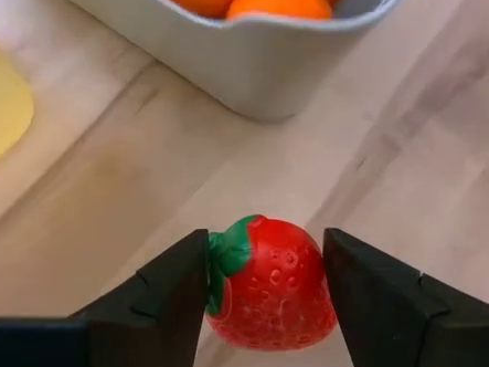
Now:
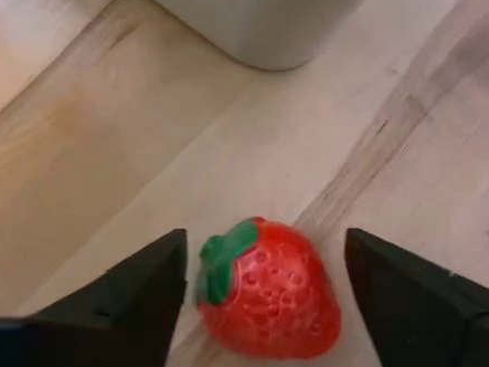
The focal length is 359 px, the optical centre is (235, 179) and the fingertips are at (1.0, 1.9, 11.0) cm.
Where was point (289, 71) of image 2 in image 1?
[282, 120]
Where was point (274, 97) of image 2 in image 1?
[271, 142]
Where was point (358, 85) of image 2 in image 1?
[340, 129]
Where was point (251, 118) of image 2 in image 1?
[252, 160]
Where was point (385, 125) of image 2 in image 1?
[364, 161]
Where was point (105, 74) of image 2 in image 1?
[135, 130]
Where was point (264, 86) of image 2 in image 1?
[262, 133]
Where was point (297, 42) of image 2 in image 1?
[287, 97]
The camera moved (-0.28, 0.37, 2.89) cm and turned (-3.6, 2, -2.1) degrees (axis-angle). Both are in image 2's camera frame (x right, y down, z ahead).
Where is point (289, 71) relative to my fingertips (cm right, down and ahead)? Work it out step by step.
Match in image 1: (282, 120)
Lens distortion: small
Corrected for the turn = (282, 120) rotated by (3.6, -2, 2.1) degrees = (272, 98)
Parallax in y = 98 - 71 = 27 px
Pixels from centre = 98 - 179 = -81 px
Depth = (focal length · move down - pixels from centre · move ahead) / parallax = (359 · 0.37 - (-81) · 2.89) / 27 = (132.83 - (-234.09)) / 27 = 366.92 / 27 = 13.6 cm
Right of the camera = (x - centre x) · depth / focal length = (289 - 235) · 13.6 / 359 = 2.0 cm
Down from the camera = (y - centre y) · depth / focal length = (71 - 179) · 13.6 / 359 = -4.1 cm
From the fingertips = (right, down, depth) - fingertips = (2.0, -4.1, 13.6) - (1.0, 1.9, 11.0) = (1.0, -6.0, 2.6) cm
Between the fingers? no
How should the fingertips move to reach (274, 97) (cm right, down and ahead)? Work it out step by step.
Match in image 1: (271, 142)
Lens distortion: small
Corrected for the turn = (271, 142) rotated by (3.6, -2, 2.1) degrees = (260, 120)
Parallax in y = 120 - 97 = 23 px
Pixels from centre = 120 - 179 = -59 px
Depth = (focal length · move down - pixels from centre · move ahead) / parallax = (359 · 0.37 - (-59) · 2.89) / 23 = (132.83 - (-170.51)) / 23 = 303.34 / 23 = 13.2 cm
Right of the camera = (x - centre x) · depth / focal length = (274 - 235) · 13.2 / 359 = 1.4 cm
Down from the camera = (y - centre y) · depth / focal length = (97 - 179) · 13.2 / 359 = -3.0 cm
From the fingertips = (right, down, depth) - fingertips = (1.4, -3.0, 13.2) - (1.0, 1.9, 11.0) = (0.4, -4.9, 2.2) cm
Between the fingers? no
